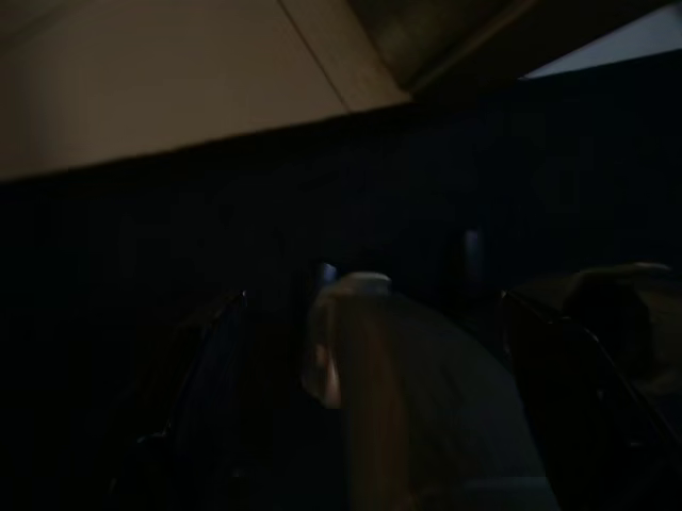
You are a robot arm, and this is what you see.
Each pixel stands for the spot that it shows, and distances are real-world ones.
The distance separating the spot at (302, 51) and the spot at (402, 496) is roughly 0.627 m.
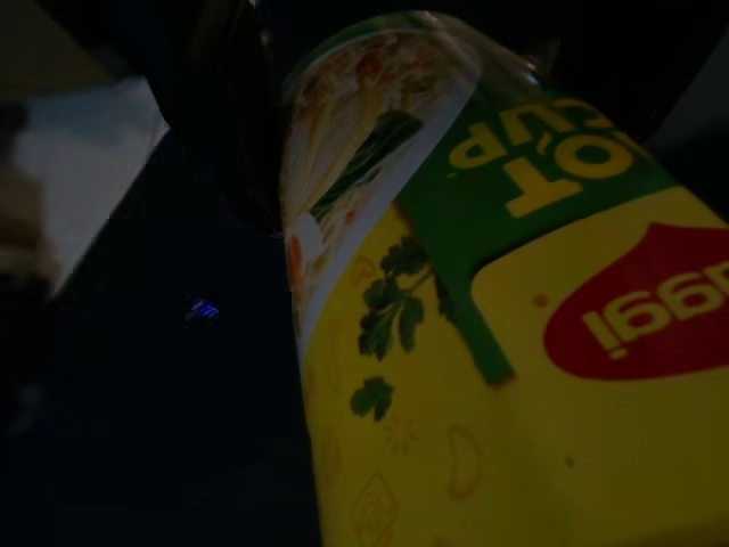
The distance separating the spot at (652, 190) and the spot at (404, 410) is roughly 0.042 m.
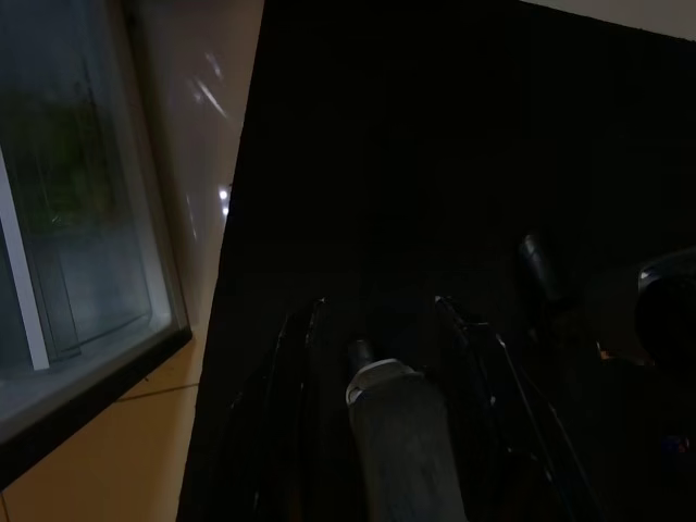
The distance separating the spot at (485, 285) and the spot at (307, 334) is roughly 0.602 m.
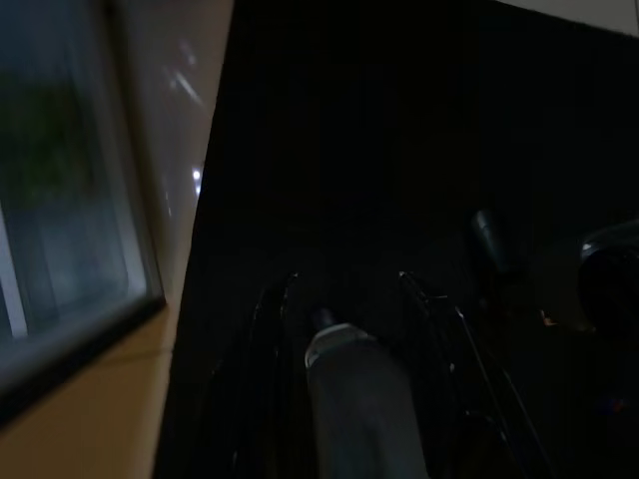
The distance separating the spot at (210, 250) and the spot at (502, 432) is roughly 0.610 m.
